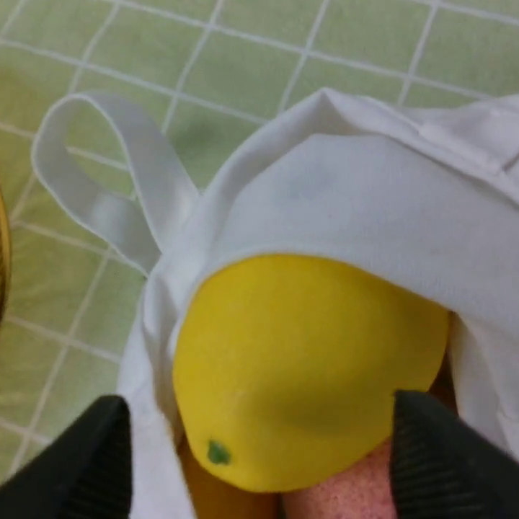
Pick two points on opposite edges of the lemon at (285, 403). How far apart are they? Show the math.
Physical size ≈ 6.3 cm
Endpoints: (247, 490), (347, 263)
Size in the image = √((347 − 247)² + (490 − 263)²) = 248 px
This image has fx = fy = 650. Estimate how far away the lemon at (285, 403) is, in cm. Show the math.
Distance from the camera = focal length × physical size ÷ size in the image = 650 × 6.3 ÷ 248 = 16.5 cm
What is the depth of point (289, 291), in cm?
16.8
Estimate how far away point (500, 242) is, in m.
0.176
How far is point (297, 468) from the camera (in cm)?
16.4
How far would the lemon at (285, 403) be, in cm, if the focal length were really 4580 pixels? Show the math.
Distance from the camera = focal length × physical size ÷ size in the image = 4580 × 6.3 ÷ 248 = 116.3 cm
